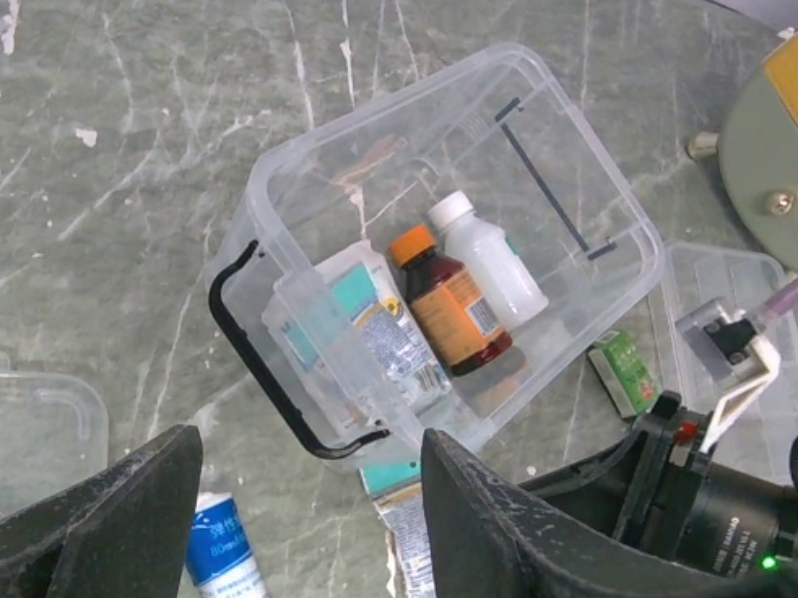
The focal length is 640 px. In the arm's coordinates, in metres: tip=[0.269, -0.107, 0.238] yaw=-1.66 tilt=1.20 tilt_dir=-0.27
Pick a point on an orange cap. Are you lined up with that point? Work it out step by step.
Orange cap: at (418, 239)
Where the gripper would land if it went straight down: (175, 506)
Error right in the picture ≈ 0.135 m
Error up in the picture ≈ 0.171 m
Picture right, in the arm's axes = (cos(yaw), sin(yaw)) = (cos(-1.66), sin(-1.66)) = (-0.089, -0.996)
Picture up, in the arm's axes = (-sin(yaw), cos(yaw)) = (0.996, -0.089)
Move = error right * picture right + error up * picture up = 0.135 * (-0.089, -0.996) + 0.171 * (0.996, -0.089) = (0.158, -0.150) m
Target = tip + move = (0.269, -0.107) + (0.158, -0.150) = (0.427, -0.257) m
Distance to move = sqrt(0.158^2 + (-0.150)^2) = 0.218 m
Lined up (within 0.02 m)? 0.218 >= 0.02, so no
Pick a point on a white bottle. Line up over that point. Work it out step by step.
White bottle: at (475, 242)
Where the gripper would land if it went straight down: (175, 506)
Error right in the picture ≈ 0.177 m
Error up in the picture ≈ 0.175 m
Picture right, in the arm's axes = (cos(yaw), sin(yaw)) = (cos(-1.66), sin(-1.66)) = (-0.089, -0.996)
Picture up, in the arm's axes = (-sin(yaw), cos(yaw)) = (0.996, -0.089)
Move = error right * picture right + error up * picture up = 0.177 * (-0.089, -0.996) + 0.175 * (0.996, -0.089) = (0.159, -0.192) m
Target = tip + move = (0.269, -0.107) + (0.159, -0.192) = (0.428, -0.299) m
Distance to move = sqrt(0.159^2 + (-0.192)^2) = 0.249 m
Lined up before the move (within 0.02 m)? 0.249 >= 0.02, so no
